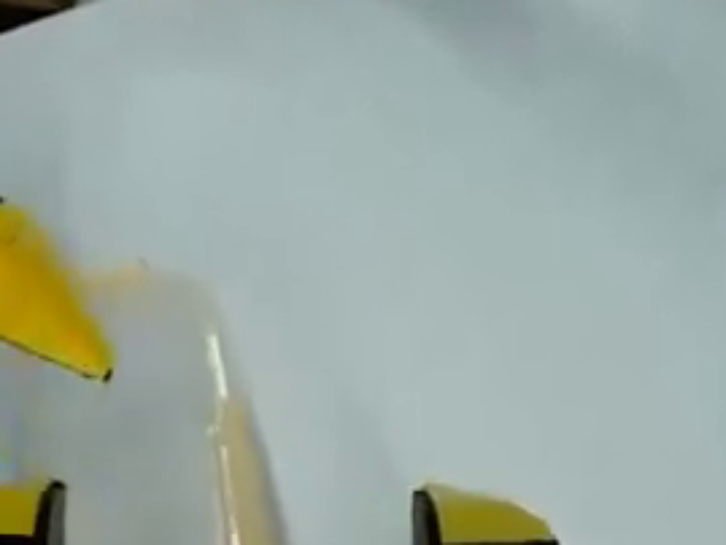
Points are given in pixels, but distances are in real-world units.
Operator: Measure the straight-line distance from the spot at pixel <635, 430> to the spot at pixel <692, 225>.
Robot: around 14.4 cm
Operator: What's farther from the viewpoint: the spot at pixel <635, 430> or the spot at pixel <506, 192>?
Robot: the spot at pixel <506, 192>
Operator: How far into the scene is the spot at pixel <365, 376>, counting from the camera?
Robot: around 25.0 cm
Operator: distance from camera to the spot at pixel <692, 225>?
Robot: around 30.9 cm
